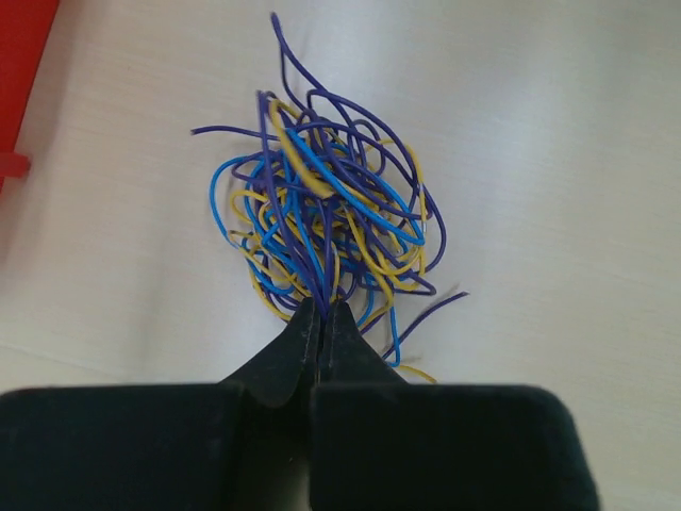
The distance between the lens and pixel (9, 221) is 182 mm.
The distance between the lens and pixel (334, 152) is 146 mm.
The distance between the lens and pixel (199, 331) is 185 mm.
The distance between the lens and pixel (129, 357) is 187 mm.
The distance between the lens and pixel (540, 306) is 183 mm.
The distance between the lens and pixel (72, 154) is 179 mm.
